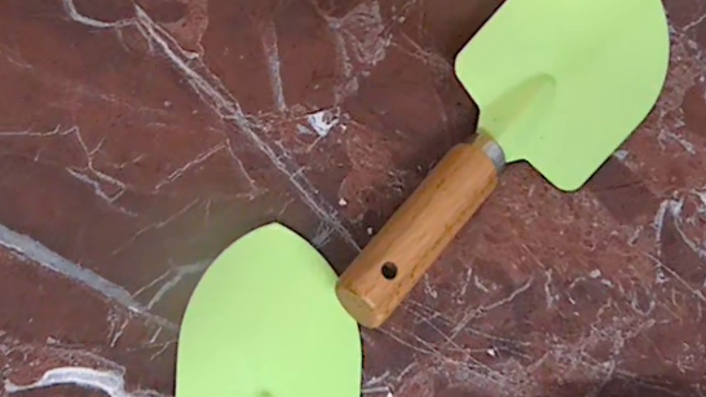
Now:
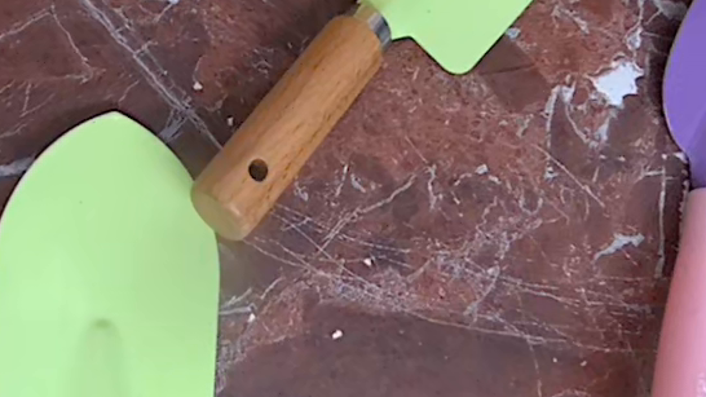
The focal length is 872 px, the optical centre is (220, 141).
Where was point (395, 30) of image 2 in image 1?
[509, 154]
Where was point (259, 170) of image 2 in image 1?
[390, 270]
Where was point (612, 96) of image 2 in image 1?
out of view
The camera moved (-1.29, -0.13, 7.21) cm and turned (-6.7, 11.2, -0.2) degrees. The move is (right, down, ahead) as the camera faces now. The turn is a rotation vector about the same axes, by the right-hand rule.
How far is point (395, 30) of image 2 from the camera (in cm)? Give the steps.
Same point in image 1: (509, 154)
Lens distortion: small, but non-square pixels can throw off triangulation
Depth ~ 30.2 cm
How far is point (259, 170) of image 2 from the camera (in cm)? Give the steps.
Same point in image 1: (390, 270)
Lens distortion: small, but non-square pixels can throw off triangulation
Depth ~ 26.1 cm
